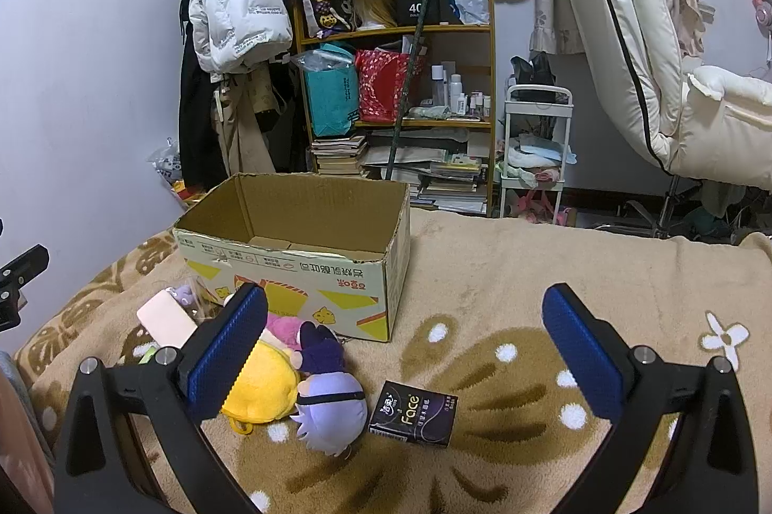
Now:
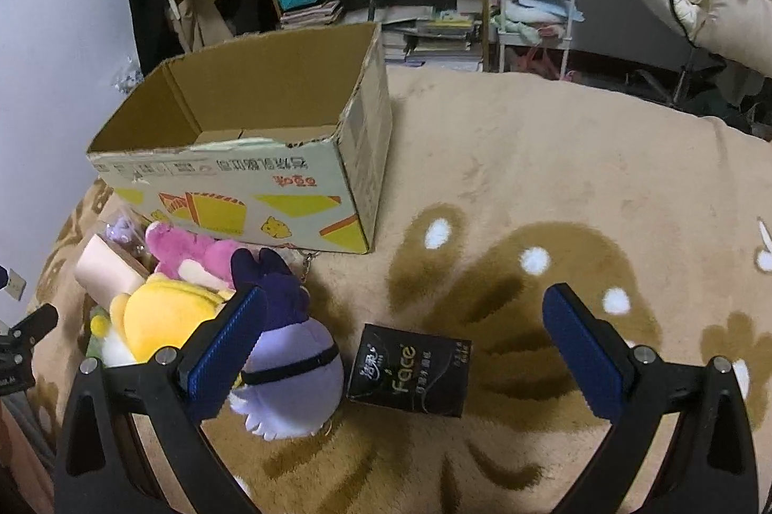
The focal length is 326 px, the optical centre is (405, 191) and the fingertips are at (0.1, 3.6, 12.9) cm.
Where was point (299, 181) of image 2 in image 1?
[354, 285]
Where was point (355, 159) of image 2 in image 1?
[390, 276]
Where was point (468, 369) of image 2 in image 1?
[454, 416]
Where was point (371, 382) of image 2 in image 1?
[387, 416]
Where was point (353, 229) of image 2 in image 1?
[381, 322]
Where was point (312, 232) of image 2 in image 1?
[351, 322]
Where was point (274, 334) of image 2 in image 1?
[326, 376]
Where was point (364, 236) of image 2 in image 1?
[388, 329]
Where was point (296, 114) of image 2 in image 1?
[341, 238]
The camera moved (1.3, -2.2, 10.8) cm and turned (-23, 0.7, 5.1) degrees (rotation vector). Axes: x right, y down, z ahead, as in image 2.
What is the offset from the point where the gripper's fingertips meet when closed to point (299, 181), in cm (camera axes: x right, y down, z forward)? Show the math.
In image 1: (354, 285)
Lens distortion: small
Without the rotation = (354, 285) rotated by (23, -0.7, -5.1) degrees = (354, 156)
Parallax in x = 354 - 299 = 55 px
Pixels from centre = 354 - 405 = -51 px
Depth = (focal length × move right - pixels from centre × move ahead) / parallax = (326 × 1.3 - (-51) × 10.8) / 55 = (423.8 - (-550.8)) / 55 = 974.6 / 55 = 17.7 cm
Right of the camera ≈ -5.9 cm
Down from the camera ≈ -0.6 cm
From the fingertips = (right, down, depth) - fingertips = (-5.9, -0.6, 17.7) - (0.1, 3.6, 12.9) = (-6.0, -4.2, 4.8) cm
Between the fingers? no
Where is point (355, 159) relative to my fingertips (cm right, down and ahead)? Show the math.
In image 1: (390, 276)
Lens distortion: small
Without the rotation = (390, 276) rotated by (23, -0.7, -5.1) degrees = (388, 144)
Parallax in x = 388 - 355 = 33 px
Pixels from centre = 388 - 405 = -17 px
Depth = (focal length × move right - pixels from centre × move ahead) / parallax = (326 × 1.3 - (-17) × 10.8) / 33 = (423.8 - (-183.6)) / 33 = 607.4 / 33 = 18.4 cm
Right of the camera = (x - centre x) × depth / focal length = (355 - 405) × 18.4 / 326 = -2.8 cm
Down from the camera = (y - centre y) × depth / focal length = (159 - 191) × 18.4 / 326 = -1.8 cm
From the fingertips = (right, down, depth) - fingertips = (-2.8, -1.8, 18.4) - (0.1, 3.6, 12.9) = (-2.9, -5.4, 5.5) cm
Between the fingers? no
